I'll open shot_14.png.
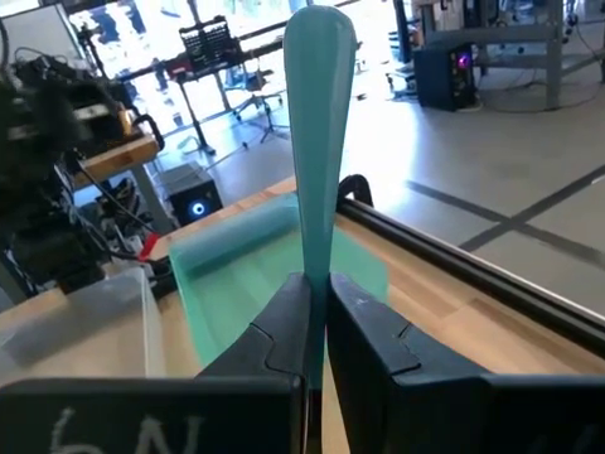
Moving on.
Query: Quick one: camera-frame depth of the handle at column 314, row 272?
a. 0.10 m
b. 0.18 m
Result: a
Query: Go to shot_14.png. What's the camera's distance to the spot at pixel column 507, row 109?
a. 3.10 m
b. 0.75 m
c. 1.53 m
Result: a
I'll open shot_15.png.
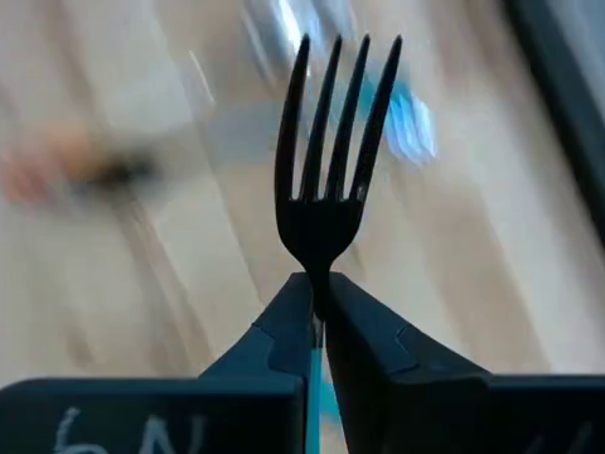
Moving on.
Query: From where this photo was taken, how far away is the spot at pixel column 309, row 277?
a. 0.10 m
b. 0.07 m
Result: a
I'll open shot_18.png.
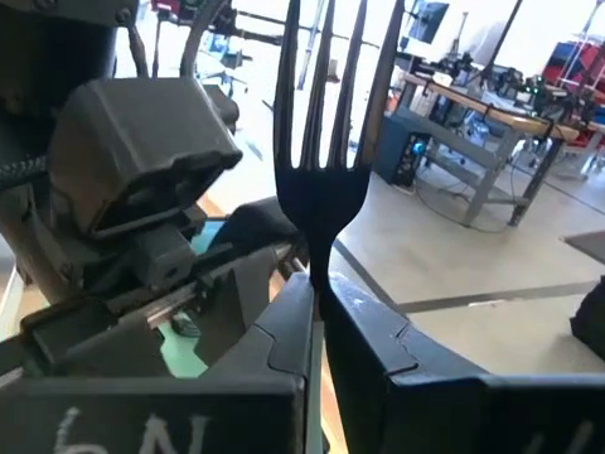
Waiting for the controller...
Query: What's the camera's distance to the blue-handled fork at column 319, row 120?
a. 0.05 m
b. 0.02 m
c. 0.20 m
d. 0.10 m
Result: d
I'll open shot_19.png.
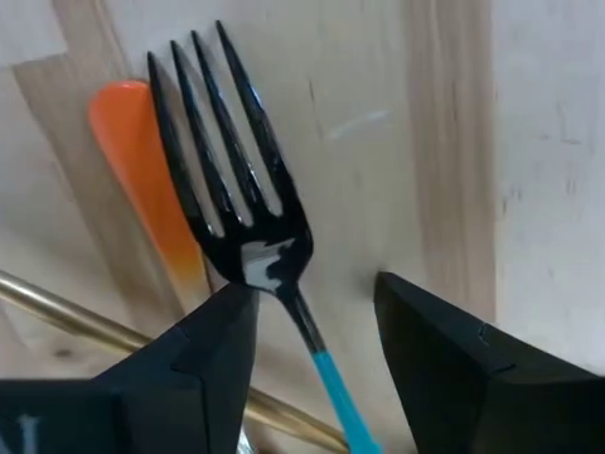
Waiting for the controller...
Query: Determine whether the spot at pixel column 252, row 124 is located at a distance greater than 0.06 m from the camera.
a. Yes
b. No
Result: a
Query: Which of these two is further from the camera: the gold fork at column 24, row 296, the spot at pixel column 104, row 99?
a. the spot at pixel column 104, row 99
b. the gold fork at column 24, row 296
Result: b
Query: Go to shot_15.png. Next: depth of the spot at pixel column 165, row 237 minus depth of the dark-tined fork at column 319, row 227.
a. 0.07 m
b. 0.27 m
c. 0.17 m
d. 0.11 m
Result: d
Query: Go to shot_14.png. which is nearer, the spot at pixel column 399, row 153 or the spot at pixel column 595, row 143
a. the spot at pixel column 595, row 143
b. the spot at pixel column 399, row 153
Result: a
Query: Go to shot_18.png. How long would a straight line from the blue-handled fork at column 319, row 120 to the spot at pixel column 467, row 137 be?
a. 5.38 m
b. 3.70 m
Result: b
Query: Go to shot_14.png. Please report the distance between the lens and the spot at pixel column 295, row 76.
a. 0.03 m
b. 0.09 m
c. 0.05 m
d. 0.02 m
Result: b
